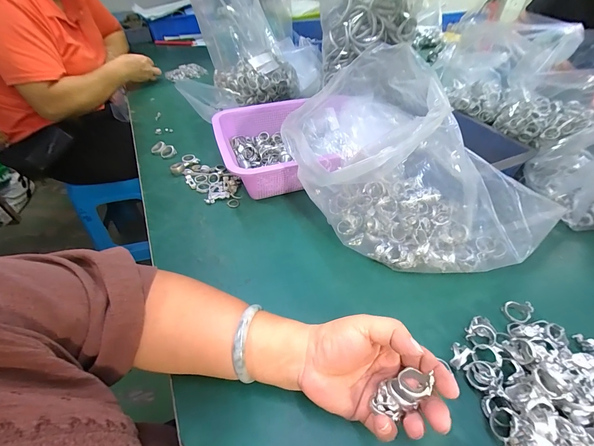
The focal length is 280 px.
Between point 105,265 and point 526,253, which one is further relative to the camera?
point 526,253

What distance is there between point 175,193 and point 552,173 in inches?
24.84

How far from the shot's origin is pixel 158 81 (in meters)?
0.799

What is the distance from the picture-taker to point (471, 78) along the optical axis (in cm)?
64.1

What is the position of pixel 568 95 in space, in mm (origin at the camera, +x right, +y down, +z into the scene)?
(474, -222, 490)

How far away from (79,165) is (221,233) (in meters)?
0.677

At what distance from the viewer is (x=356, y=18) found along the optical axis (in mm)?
570

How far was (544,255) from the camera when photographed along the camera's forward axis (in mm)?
394

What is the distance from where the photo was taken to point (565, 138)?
440mm

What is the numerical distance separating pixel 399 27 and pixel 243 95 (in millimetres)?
358

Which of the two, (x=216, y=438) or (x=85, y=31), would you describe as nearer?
(x=216, y=438)

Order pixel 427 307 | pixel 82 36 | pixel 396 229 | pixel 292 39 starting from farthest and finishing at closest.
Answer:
pixel 292 39 > pixel 82 36 > pixel 396 229 > pixel 427 307

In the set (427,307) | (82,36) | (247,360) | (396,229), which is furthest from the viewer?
(82,36)

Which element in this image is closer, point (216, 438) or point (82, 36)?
point (216, 438)

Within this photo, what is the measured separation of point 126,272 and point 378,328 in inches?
8.79

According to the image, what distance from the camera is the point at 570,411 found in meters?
0.237

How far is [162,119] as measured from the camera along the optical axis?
0.679 meters

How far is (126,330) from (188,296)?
56 millimetres

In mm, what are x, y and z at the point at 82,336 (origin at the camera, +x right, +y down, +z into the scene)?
(-174, 92, 227)

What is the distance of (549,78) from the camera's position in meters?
0.491

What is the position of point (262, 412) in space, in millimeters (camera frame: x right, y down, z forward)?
(-32, 175, 259)

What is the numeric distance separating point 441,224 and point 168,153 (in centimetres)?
51.0

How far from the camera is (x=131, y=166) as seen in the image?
906mm
